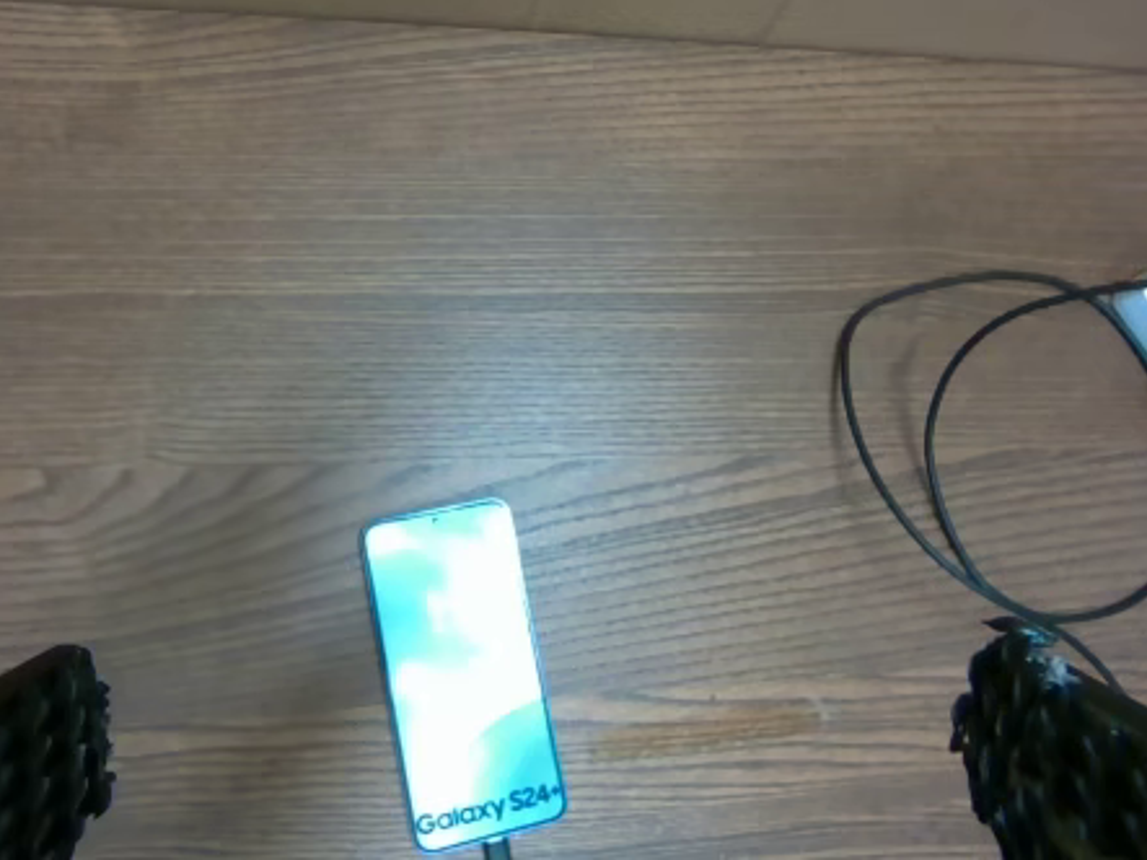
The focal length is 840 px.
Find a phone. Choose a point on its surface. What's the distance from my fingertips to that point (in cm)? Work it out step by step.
Where the fingertips would meet: at (503, 693), depth ≈ 9.5 cm
Phone: at (444, 558), depth ≈ 42.2 cm
Forward = object depth - fingertip depth = 42.2 - 9.5 = 32.7 cm
Right of the fingertips ≈ -3.3 cm
Down from the fingertips ≈ 4.8 cm
Total distance = √(forward² + right² + down²) = √(32.7² + (-3.3)² + 4.8²) = 33.2 cm
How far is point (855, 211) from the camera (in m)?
0.512
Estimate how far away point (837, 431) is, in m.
0.481
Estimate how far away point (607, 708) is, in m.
0.429
